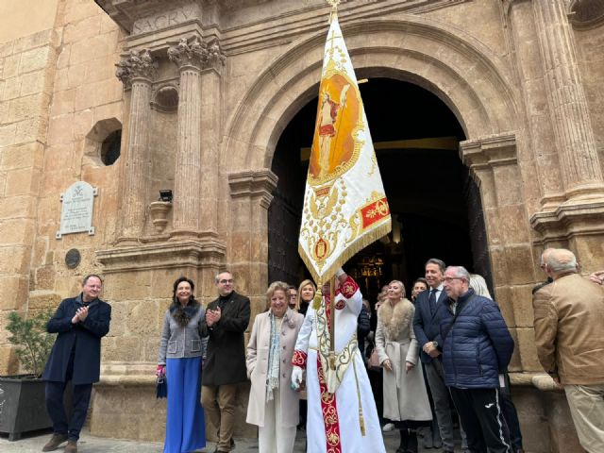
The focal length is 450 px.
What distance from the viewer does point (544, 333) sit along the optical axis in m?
2.90

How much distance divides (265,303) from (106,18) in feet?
19.9

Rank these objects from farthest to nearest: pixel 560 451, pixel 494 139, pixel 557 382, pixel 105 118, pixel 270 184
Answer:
pixel 105 118 > pixel 270 184 > pixel 494 139 > pixel 560 451 > pixel 557 382

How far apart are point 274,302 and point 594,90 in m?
4.31

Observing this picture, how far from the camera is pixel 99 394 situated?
5.56 meters

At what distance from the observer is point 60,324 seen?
4344 millimetres

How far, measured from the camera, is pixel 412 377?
4211 mm

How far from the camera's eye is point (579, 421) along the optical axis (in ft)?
9.30

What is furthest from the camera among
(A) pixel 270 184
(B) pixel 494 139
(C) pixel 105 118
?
(C) pixel 105 118

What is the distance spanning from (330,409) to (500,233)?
2818 mm

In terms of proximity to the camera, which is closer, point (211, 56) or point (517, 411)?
point (517, 411)

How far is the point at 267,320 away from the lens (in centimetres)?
394

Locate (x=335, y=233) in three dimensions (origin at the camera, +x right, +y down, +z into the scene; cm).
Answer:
(26, 5, 346)

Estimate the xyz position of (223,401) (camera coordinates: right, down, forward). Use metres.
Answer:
(-0.74, 1.63, 4.19)

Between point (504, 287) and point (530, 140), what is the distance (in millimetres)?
1624

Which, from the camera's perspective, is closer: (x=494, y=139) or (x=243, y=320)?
(x=243, y=320)

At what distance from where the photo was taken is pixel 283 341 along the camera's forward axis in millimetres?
3807

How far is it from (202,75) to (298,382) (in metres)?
4.65

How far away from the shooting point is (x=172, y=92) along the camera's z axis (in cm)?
662

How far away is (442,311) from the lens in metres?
3.55

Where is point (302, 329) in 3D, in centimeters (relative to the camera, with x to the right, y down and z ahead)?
(0, 82, 354)

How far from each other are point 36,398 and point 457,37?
6.64 m

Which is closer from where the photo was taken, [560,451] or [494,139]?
[560,451]
